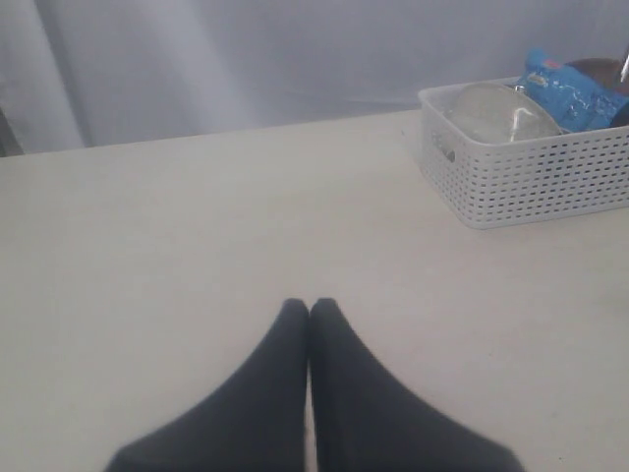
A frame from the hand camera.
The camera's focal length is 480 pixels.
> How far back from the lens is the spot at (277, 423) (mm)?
66 mm
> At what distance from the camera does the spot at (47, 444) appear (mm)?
320 mm
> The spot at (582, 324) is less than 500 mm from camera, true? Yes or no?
yes
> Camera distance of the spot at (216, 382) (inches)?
13.9 in
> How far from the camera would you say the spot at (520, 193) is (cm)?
45.5 cm
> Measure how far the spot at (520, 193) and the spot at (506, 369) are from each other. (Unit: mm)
178 mm
